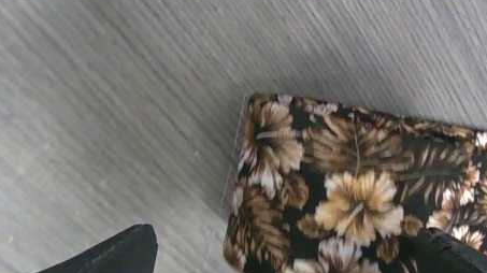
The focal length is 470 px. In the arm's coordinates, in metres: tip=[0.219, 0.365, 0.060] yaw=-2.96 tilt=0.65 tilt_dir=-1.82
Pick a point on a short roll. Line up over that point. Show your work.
Short roll: at (315, 196)
Spot straight below the gripper: (279, 233)
Error right in the image: about 0.012 m
Error up in the image: about 0.012 m
Image right, in the arm's axes = (cos(yaw), sin(yaw)) = (cos(-2.96), sin(-2.96)) = (-0.984, -0.181)
Image up, in the arm's axes = (-sin(yaw), cos(yaw)) = (0.181, -0.984)
Move = error right * image right + error up * image up = 0.012 * (-0.984, -0.181) + 0.012 * (0.181, -0.984) = (-0.010, -0.014) m
Goal = tip + move = (0.219, 0.365) + (-0.010, -0.014) = (0.209, 0.351) m
Distance to move = sqrt((-0.010)^2 + (-0.014)^2) = 0.017 m
Already lined up (within 0.02 m)? 0.017 < 0.02, so yes
